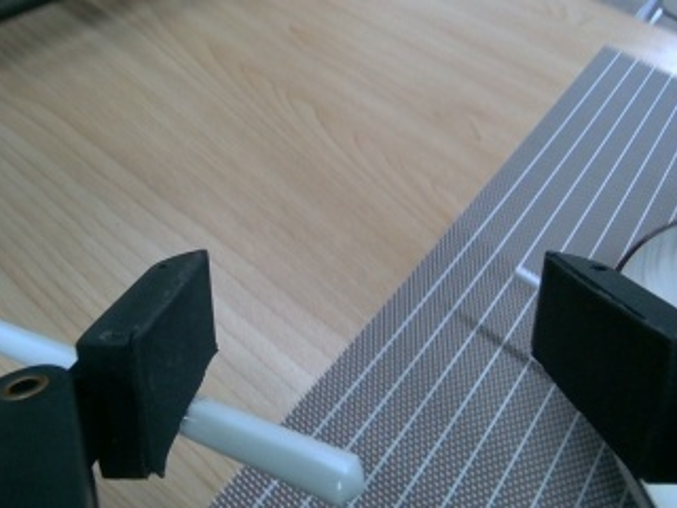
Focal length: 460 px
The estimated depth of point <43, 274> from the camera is 20.0cm.
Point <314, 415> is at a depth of 17.6cm.
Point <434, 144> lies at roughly 26.2cm from the camera.
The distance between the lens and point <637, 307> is 7.5cm.
